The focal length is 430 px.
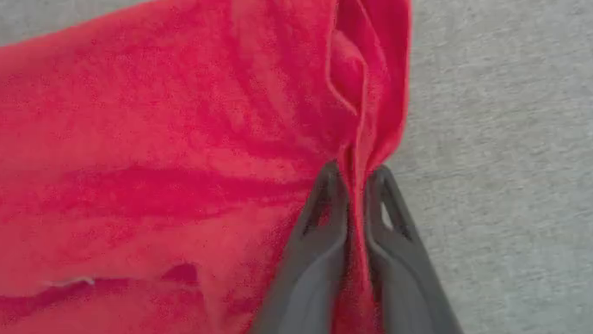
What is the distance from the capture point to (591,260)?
0.418 feet

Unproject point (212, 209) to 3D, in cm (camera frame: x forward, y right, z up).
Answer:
(12.6, -2.4, -1.2)

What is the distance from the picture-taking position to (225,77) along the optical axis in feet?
0.40

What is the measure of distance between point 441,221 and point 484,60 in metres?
0.06

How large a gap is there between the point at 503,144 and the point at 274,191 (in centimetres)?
7.6

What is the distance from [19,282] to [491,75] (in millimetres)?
159

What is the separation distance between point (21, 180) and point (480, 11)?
0.511 feet

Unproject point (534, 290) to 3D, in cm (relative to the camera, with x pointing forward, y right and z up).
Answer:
(12.8, 7.4, -3.9)

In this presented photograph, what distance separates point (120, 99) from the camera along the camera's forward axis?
0.431 feet

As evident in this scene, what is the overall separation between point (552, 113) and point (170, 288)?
131 millimetres

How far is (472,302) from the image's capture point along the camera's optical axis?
13.0cm

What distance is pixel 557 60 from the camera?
135 millimetres

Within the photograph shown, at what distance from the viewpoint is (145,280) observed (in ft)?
0.42

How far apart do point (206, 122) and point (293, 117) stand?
2.8 cm

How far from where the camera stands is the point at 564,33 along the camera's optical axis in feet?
0.45

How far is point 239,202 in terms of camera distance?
4.88 inches

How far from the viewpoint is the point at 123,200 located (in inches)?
5.15

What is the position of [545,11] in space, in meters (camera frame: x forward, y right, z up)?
(0.138, 0.087, 0.054)
